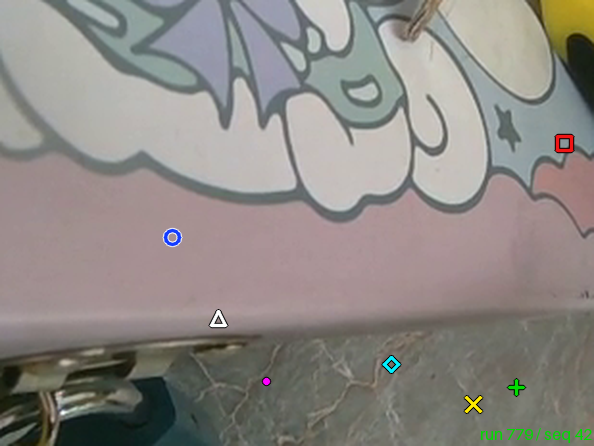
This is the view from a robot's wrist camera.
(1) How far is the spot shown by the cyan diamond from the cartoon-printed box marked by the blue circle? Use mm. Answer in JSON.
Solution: {"estimate_mm": 145}
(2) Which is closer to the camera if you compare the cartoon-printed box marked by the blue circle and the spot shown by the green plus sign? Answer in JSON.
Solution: {"estimate": "cartoon-printed box marked by the blue circle"}
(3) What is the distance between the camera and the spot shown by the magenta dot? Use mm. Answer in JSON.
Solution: {"estimate_mm": 156}
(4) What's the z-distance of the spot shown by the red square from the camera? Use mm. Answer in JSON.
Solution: {"estimate_mm": 101}
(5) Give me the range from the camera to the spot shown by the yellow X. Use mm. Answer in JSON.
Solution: {"estimate_mm": 209}
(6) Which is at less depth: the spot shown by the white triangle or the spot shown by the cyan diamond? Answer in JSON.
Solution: {"estimate": "spot shown by the white triangle"}
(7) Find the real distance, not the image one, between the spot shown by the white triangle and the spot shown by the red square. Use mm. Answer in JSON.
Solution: {"estimate_mm": 67}
